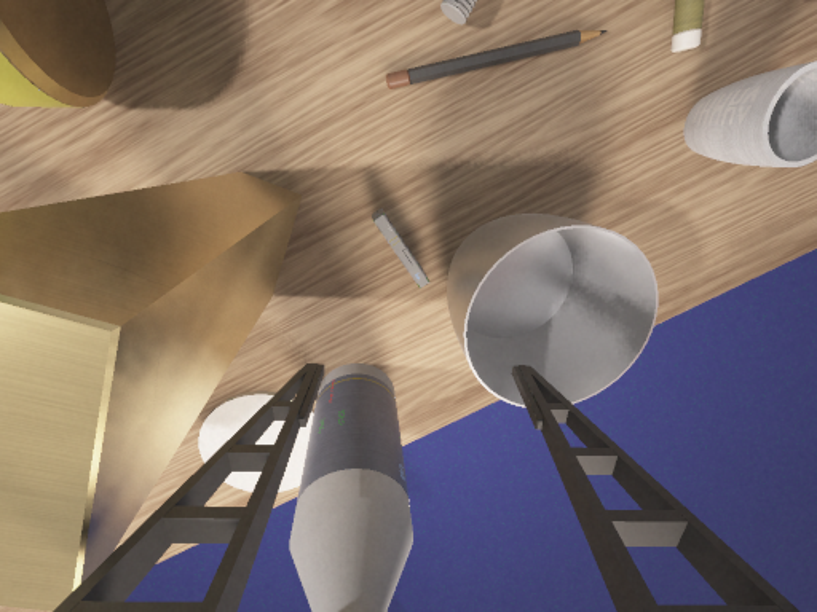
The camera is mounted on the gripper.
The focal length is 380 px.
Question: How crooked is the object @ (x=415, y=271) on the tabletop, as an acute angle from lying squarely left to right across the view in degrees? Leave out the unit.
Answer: 57

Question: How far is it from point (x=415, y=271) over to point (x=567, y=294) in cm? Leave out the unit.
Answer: 12

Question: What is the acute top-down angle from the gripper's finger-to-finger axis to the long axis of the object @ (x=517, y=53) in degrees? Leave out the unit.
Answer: 13

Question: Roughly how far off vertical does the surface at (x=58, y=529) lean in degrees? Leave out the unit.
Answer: 90

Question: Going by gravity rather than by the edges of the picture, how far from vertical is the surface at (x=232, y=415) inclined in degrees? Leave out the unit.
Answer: 90

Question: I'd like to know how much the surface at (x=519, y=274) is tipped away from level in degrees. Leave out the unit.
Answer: 0

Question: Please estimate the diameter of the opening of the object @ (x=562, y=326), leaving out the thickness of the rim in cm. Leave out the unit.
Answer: 10

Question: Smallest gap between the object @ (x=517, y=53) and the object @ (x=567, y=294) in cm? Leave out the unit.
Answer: 9

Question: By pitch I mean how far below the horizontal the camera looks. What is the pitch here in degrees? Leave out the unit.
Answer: 67

